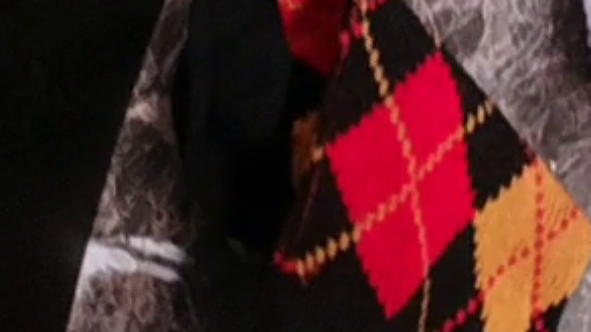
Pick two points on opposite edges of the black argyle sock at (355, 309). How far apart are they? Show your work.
Physical span ≈ 8.9 cm
Edge pixels: (197, 315), (567, 303)
Apparent span = √((567 - 197)² + (315 - 303)²) = 370 px
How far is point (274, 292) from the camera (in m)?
0.12
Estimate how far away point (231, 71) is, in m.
0.15
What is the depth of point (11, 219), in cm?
12.1
